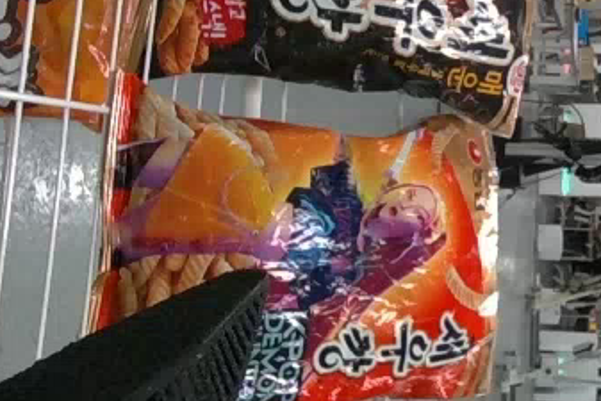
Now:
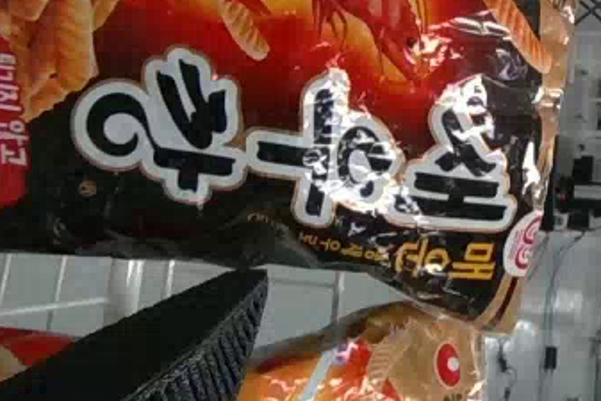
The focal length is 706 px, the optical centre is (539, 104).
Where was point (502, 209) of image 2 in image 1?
[506, 51]
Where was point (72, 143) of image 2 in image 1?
[271, 5]
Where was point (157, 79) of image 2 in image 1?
out of view
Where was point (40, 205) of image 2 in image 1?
[253, 42]
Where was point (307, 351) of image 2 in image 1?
[398, 134]
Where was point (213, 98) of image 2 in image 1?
out of view
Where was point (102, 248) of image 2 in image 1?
[283, 69]
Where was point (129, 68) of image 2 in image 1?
out of view
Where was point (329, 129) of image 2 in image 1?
out of view
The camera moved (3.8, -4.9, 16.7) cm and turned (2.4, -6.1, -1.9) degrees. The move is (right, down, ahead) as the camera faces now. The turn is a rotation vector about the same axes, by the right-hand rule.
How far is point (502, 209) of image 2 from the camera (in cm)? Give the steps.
Match in image 1: (506, 51)
Lens distortion: small
Without the rotation = (506, 51) rotated by (-2.4, 6.1, 1.9) degrees = (583, 81)
Shift in y = 81 − 209 = -128 px
Pixels from centre = 81 − 104 = -23 px
Depth = (focal length × move down − pixels from centre × move ahead) ÷ shift = (706 × (-4.9) − (-23) × 16.7) ÷ (-128) = (-3459.4 − (-384.1)) ÷ (-128) = -3075.3 ÷ (-128) = 24.0 cm
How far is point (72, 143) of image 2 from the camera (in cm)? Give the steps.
Match in image 1: (271, 5)
Lens distortion: too large to triangulate
Depth by eye ≈ 19.9 cm
